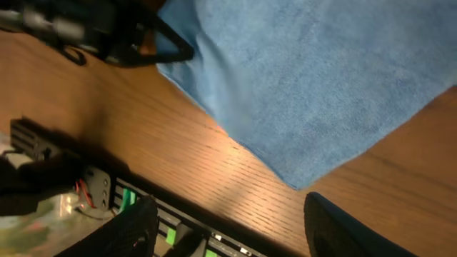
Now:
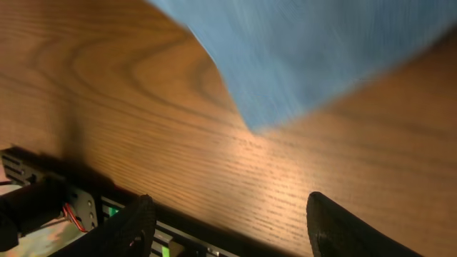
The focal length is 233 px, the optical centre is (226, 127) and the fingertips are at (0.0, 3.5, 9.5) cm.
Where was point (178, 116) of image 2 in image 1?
[206, 121]
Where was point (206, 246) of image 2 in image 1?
[211, 231]
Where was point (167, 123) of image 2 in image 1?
[194, 125]
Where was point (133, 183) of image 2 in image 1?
[148, 171]
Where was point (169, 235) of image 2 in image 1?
[178, 219]
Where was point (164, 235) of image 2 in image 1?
[173, 219]
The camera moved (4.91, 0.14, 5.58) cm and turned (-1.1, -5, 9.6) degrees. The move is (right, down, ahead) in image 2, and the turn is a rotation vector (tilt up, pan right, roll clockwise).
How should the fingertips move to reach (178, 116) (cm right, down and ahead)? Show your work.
Match in image 1: (206, 121)
Lens distortion: small
With the camera's turn undone = (206, 121) rotated by (1.1, 5, -9.6) degrees = (225, 118)
Shift in x = 225 - 178 = 47 px
Pixels from centre = 225 - 226 = -1 px
Depth = (focal length × move right - pixels from centre × move ahead) / shift = (233 × 4.91 - (-1) × 5.58) / 47 = (1144.03 - (-5.58)) / 47 = 1149.61 / 47 = 24.5 cm
Right of the camera = (x - centre x) × depth / focal length = (178 - 226) × 24.5 / 233 = -5.0 cm
Down from the camera = (y - centre y) × depth / focal length = (116 - 127) × 24.5 / 233 = -1.2 cm
From the fingertips = (right, down, depth) - fingertips = (-5.0, -1.2, 24.5) - (0.0, 3.5, 9.5) = (-5.0, -4.7, 15.0) cm
If I closed now, would that point be between the fingertips? no
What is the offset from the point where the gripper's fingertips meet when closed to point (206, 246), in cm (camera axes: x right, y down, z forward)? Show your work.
Match in image 1: (211, 231)
Lens distortion: small
With the camera's turn undone = (211, 231) rotated by (1.1, 5, -9.6) degrees = (248, 225)
Shift in x = 248 - 206 = 42 px
Pixels from centre = 248 - 226 = 22 px
Depth = (focal length × move right - pixels from centre × move ahead) / shift = (233 × 4.91 - 22 × 5.58) / 42 = (1144.03 - 122.76) / 42 = 1021.27 / 42 = 24.3 cm
Right of the camera ≈ -2.1 cm
Down from the camera ≈ 12.6 cm
From the fingertips = (right, down, depth) - fingertips = (-2.1, 12.6, 24.3) - (0.0, 3.5, 9.5) = (-2.1, 9.1, 14.8) cm
If I closed now, would that point be between the fingertips? no
